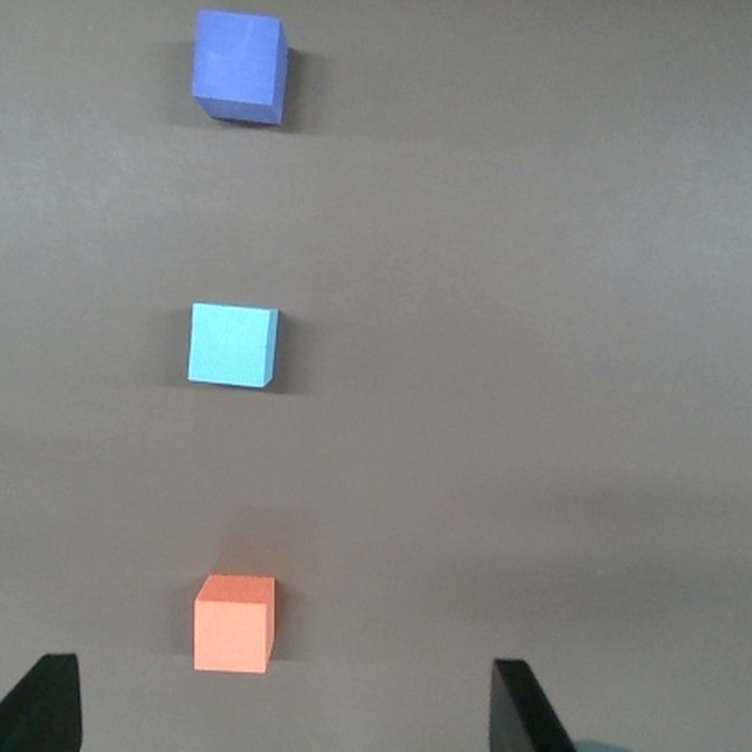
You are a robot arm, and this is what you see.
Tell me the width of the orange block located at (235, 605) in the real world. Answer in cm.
6.5

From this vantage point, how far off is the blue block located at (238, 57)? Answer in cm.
50.8

